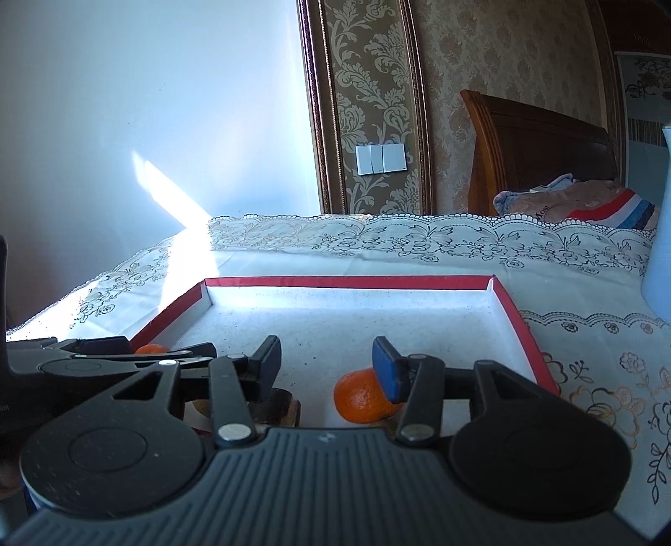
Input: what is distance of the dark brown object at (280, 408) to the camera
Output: 16.5 cm
